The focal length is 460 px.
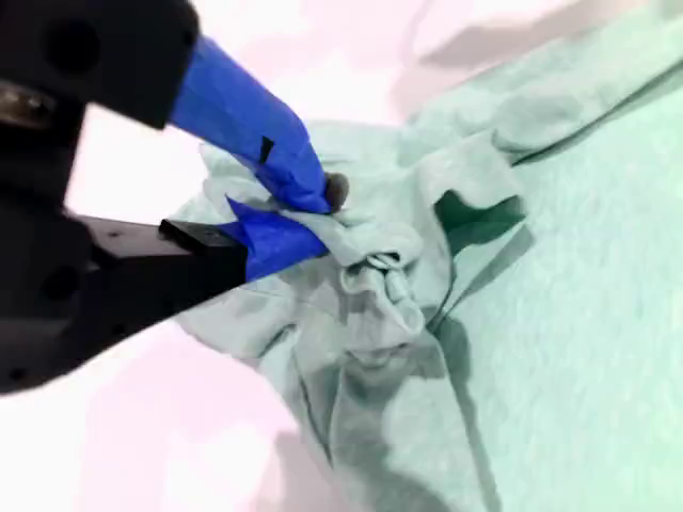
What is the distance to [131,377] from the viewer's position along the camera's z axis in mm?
192

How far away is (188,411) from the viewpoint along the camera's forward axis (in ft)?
0.549

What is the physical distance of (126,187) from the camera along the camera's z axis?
0.238 m

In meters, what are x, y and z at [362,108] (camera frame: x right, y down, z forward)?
(-0.001, -0.051, 0.155)

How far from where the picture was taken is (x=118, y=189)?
24.2 centimetres

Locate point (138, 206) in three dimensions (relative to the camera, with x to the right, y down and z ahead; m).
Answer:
(-0.110, -0.022, 0.226)

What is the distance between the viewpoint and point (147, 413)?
180mm

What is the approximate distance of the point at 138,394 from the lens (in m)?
0.187

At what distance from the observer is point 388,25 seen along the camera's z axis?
160 mm

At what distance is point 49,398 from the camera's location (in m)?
0.226

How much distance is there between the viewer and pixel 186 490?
15.8 centimetres
